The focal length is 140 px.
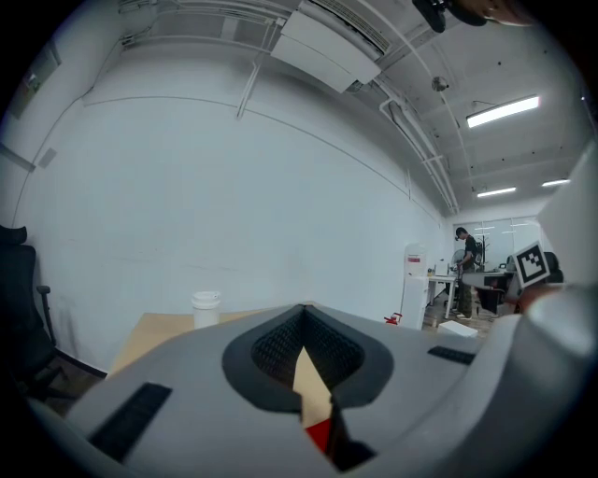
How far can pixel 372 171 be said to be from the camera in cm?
149.1

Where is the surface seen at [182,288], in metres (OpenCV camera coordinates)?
(-0.650, 0.271, 0.614)

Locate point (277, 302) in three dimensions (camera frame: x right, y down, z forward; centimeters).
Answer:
(-15.5, 41.6, 87.0)

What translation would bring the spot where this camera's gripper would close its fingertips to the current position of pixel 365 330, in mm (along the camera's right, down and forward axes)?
(28, -1, -42)

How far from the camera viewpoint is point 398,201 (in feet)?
5.80

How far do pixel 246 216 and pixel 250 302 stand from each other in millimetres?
524

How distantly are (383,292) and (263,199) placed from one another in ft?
5.25

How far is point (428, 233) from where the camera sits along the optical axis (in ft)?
8.00

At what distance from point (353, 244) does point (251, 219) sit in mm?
890

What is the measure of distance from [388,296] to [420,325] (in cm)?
83.5

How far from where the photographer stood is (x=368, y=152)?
1499 mm

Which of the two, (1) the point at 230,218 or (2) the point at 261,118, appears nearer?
(1) the point at 230,218

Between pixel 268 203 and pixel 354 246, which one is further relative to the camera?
pixel 354 246

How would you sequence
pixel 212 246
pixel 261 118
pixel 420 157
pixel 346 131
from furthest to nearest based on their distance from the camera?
pixel 420 157 → pixel 346 131 → pixel 261 118 → pixel 212 246

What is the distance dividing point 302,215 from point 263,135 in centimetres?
65.9

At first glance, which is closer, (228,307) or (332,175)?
(228,307)

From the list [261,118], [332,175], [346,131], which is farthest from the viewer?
[346,131]

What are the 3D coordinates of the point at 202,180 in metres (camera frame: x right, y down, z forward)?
(-0.579, -0.339, 0.690)

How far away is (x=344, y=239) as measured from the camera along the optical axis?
117.9 cm

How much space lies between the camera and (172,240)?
23.86 inches

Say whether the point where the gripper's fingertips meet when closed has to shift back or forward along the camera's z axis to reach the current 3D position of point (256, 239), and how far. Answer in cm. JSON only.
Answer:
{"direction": "forward", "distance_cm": 72.4}

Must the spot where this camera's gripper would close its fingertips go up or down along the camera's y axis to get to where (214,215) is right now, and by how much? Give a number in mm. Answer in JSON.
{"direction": "up", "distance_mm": 187}

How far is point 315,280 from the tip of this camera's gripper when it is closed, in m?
0.95

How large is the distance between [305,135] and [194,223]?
1081mm

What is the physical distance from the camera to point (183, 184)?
63.9 cm

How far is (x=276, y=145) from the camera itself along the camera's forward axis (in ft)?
3.03

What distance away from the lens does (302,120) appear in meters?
1.05
